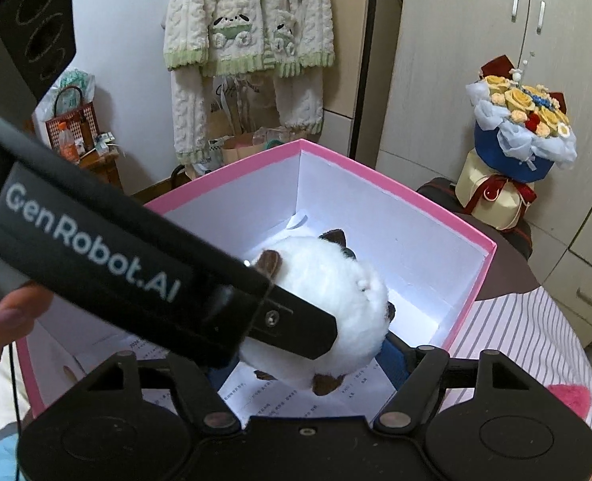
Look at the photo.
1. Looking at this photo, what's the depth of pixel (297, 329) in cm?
9.4cm
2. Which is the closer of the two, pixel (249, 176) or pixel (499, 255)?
pixel (249, 176)
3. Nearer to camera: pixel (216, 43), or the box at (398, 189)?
the box at (398, 189)
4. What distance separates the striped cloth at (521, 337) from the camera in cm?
23.7cm
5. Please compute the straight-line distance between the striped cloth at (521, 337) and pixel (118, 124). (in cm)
155.4cm
